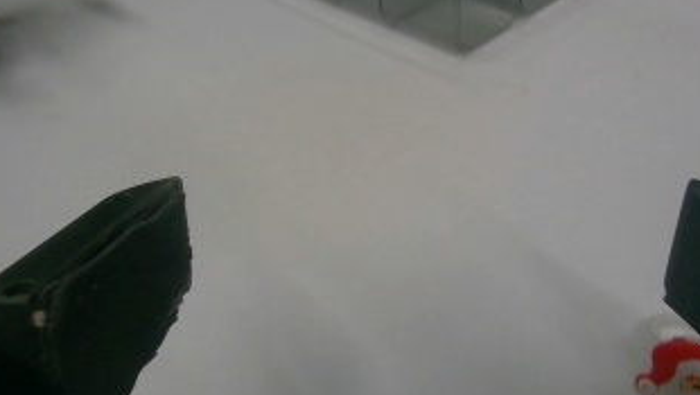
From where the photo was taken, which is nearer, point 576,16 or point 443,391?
point 443,391

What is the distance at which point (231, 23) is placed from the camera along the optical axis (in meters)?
0.34

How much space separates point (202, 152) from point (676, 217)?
20.8cm

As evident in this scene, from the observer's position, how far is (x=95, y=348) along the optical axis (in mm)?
65

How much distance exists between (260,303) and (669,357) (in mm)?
128

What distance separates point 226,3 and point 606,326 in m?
0.33

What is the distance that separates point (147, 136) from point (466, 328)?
0.612 ft

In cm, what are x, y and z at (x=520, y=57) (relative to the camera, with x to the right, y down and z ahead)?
(9.7, -7.9, 26.9)

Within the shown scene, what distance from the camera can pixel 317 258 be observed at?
18.8 centimetres

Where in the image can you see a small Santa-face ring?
[692, 391]

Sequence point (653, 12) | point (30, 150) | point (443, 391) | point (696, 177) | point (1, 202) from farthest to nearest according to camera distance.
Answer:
point (653, 12) > point (30, 150) > point (1, 202) > point (696, 177) > point (443, 391)

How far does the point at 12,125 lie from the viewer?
279mm

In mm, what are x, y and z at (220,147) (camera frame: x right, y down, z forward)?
(-63, -25, 243)

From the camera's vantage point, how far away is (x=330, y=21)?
1.071 feet

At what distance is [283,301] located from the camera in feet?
0.58

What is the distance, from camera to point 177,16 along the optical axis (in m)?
0.36

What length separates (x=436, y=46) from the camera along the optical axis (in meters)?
0.29
